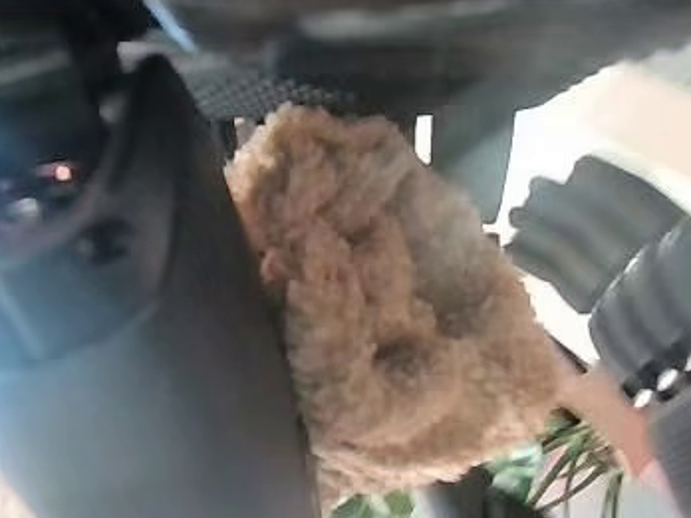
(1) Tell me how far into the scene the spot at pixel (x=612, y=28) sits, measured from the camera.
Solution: 61 mm
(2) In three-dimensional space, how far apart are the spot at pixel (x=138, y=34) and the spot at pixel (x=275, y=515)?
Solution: 63 mm
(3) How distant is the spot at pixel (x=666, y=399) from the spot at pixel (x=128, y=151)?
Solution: 222 mm
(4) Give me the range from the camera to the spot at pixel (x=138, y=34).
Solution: 61 mm
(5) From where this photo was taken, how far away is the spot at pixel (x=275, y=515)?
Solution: 81 mm
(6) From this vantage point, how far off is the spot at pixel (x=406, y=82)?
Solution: 74 mm
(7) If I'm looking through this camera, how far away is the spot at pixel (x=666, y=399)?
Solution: 221 mm
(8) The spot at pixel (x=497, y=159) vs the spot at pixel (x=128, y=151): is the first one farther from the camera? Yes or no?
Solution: yes
